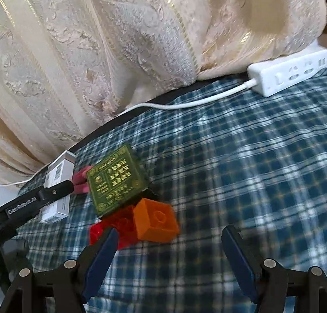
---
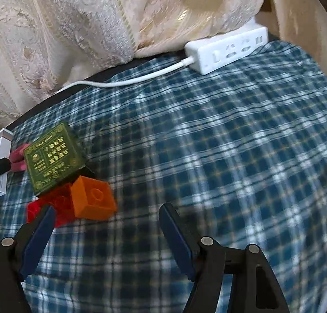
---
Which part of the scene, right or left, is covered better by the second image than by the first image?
right
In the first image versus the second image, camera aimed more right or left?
left
